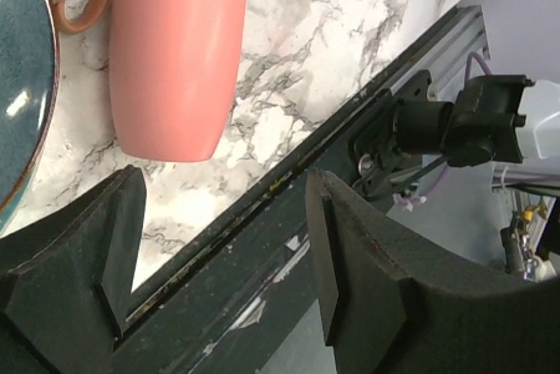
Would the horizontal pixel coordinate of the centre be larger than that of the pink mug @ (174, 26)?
yes
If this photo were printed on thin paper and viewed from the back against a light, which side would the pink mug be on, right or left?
right
